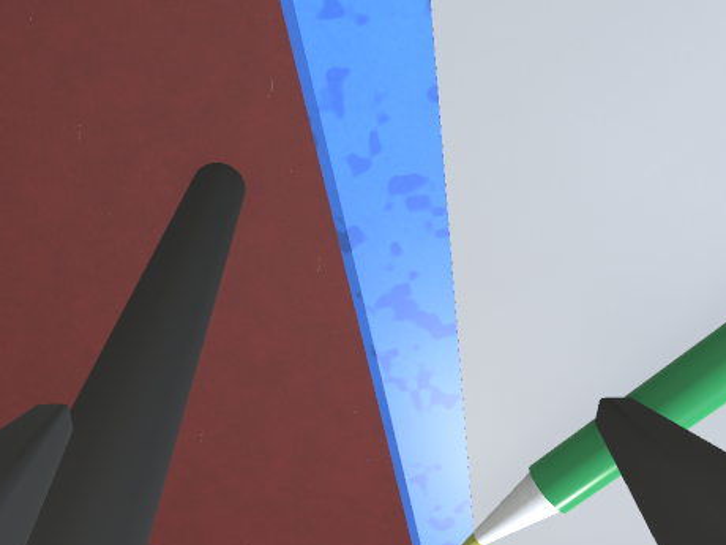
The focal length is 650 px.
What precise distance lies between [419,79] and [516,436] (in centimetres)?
7.6

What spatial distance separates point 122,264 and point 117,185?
0.147 meters

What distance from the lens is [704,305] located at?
126mm

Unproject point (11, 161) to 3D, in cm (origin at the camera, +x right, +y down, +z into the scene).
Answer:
(-57.5, -18.1, 102.0)

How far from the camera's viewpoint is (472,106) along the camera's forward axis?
106mm

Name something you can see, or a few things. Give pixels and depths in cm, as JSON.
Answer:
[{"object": "marker", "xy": [671, 395], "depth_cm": 12.3}]

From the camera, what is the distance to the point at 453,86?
10.4 cm

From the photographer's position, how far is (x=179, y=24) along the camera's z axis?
0.948 metres

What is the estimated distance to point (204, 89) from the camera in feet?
3.258

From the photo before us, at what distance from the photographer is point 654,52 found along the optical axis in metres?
0.104

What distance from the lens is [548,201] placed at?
4.49 inches

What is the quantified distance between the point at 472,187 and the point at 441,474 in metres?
0.065

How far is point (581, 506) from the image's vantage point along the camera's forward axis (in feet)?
0.482

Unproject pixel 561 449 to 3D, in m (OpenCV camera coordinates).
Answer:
(0.039, 0.035, 0.133)
